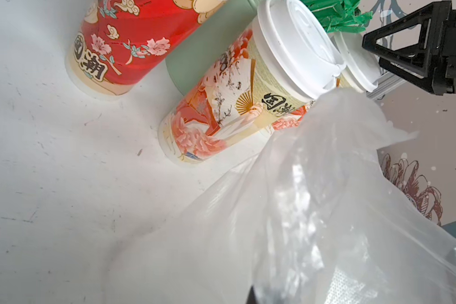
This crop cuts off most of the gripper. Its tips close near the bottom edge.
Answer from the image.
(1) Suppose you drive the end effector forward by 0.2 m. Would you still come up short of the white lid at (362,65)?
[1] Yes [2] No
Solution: [1]
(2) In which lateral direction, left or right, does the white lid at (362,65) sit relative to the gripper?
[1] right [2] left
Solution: [1]
